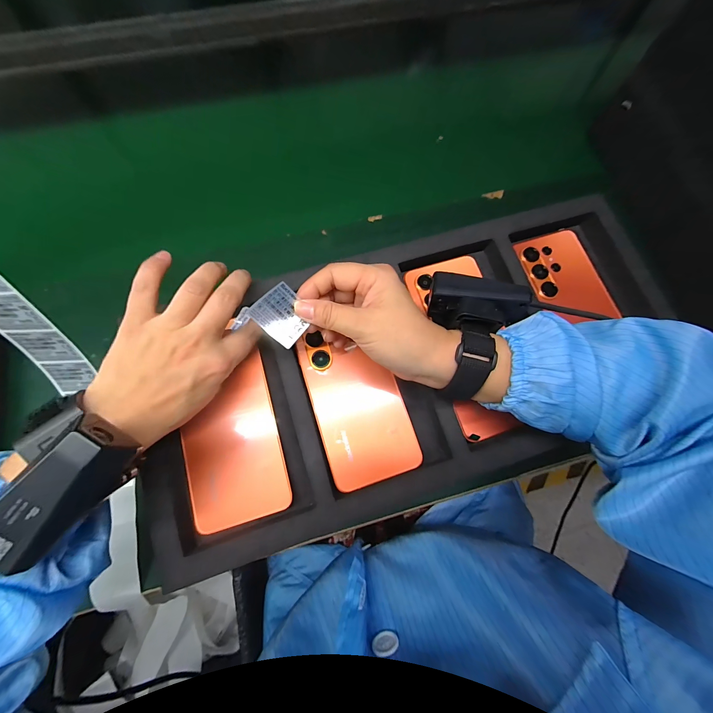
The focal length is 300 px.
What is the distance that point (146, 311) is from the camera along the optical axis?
20.0 centimetres

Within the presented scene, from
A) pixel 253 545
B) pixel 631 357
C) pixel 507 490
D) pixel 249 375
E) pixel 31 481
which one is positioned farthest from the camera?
pixel 507 490

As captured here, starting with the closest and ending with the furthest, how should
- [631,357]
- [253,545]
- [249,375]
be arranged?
1. [631,357]
2. [253,545]
3. [249,375]

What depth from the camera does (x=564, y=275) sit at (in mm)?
300

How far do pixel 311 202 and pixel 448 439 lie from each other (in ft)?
1.429

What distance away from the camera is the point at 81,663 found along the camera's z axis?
468 mm

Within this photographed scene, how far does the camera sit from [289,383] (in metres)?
0.255

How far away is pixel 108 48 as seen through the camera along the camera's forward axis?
0.528m

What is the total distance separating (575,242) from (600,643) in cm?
31.7

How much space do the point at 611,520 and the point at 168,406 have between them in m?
0.305

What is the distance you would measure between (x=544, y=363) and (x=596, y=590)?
5.37 inches

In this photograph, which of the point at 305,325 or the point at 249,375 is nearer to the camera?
the point at 305,325

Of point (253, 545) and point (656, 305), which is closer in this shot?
point (253, 545)

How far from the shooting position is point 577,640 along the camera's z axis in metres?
0.156

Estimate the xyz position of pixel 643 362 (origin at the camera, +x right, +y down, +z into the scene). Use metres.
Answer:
(0.189, 0.004, 0.198)

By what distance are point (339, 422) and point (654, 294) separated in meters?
0.325

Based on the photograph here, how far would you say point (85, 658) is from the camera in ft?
1.561

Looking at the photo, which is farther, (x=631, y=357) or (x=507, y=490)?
(x=507, y=490)

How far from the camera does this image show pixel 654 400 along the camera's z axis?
19.1 cm

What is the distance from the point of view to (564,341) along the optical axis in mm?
198

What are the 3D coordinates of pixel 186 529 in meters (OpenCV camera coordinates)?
(-0.130, 0.132, 0.229)

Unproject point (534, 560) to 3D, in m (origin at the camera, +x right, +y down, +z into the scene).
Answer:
(0.138, 0.158, 0.232)

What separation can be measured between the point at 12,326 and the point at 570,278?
48.5 centimetres
